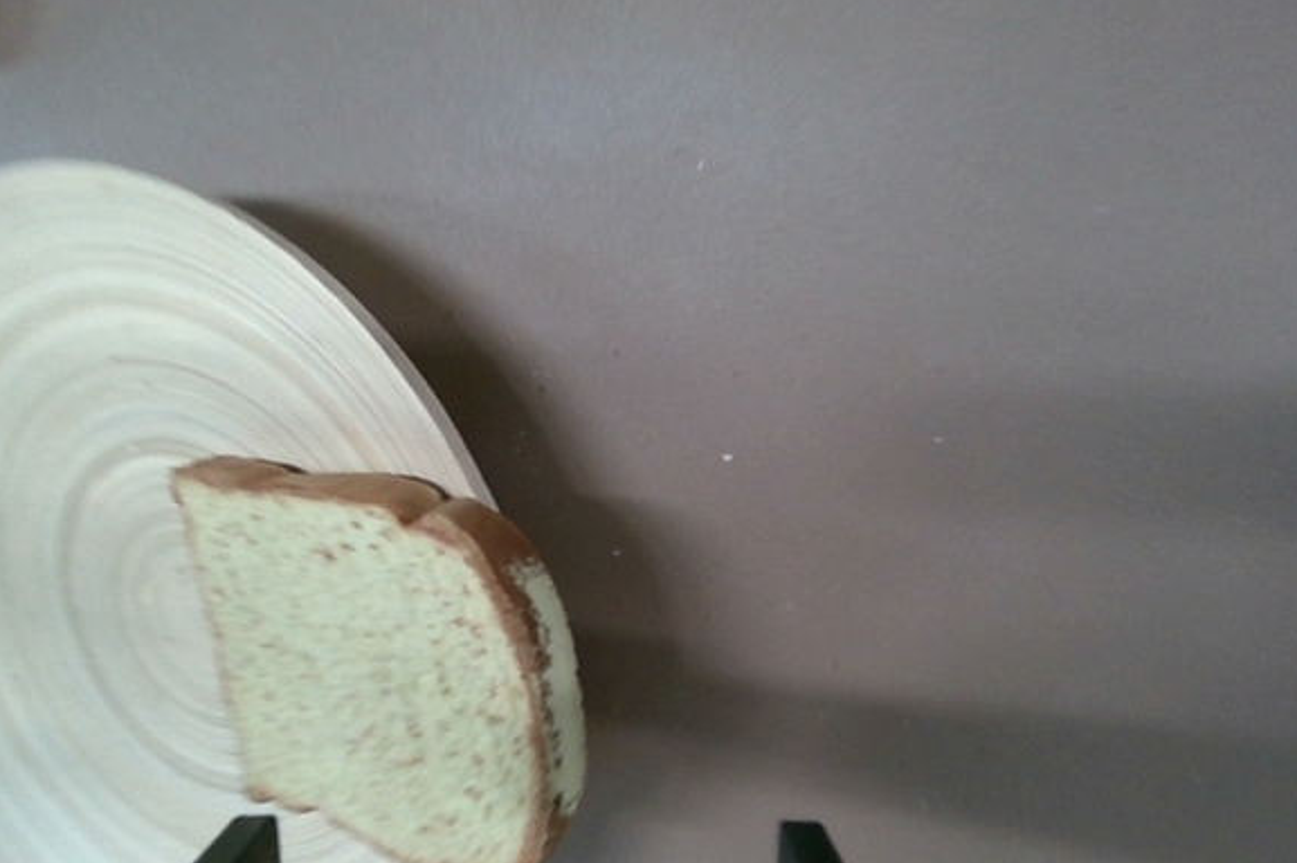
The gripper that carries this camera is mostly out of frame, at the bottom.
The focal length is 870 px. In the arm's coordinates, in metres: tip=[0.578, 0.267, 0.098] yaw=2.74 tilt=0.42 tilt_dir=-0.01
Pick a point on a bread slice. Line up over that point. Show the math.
Bread slice: pixel (396, 646)
Spot straight below the gripper: (672, 659)
Error right in the image ≈ -0.054 m
Error up in the image ≈ 0.017 m
Image right, in the arm's axes = (cos(yaw), sin(yaw)) = (cos(2.74), sin(2.74)) = (-0.920, 0.391)
Image up, in the arm's axes = (-sin(yaw), cos(yaw)) = (-0.391, -0.920)
Move = error right * image right + error up * image up = -0.054 * (-0.920, 0.391) + 0.017 * (-0.391, -0.920) = (0.043, -0.037) m
Target = tip + move = (0.578, 0.267) + (0.043, -0.037) = (0.621, 0.230) m
Distance to move = sqrt(0.043^2 + (-0.037)^2) = 0.057 m
Already lined up (within 0.02 m)? 0.057 >= 0.02, so no
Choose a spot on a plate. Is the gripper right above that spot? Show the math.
Plate: pixel (86, 329)
Spot straight below the gripper: (672, 659)
Error right in the image ≈ -0.174 m
Error up in the image ≈ 0.090 m
Image right, in the arm's axes = (cos(yaw), sin(yaw)) = (cos(2.74), sin(2.74)) = (-0.920, 0.391)
Image up, in the arm's axes = (-sin(yaw), cos(yaw)) = (-0.391, -0.920)
Move = error right * image right + error up * image up = -0.174 * (-0.920, 0.391) + 0.090 * (-0.391, -0.920) = (0.125, -0.151) m
Target = tip + move = (0.578, 0.267) + (0.125, -0.151) = (0.703, 0.116) m
Distance to move = sqrt(0.125^2 + (-0.151)^2) = 0.196 m
Lined up (within 0.02 m)? 0.196 >= 0.02, so no
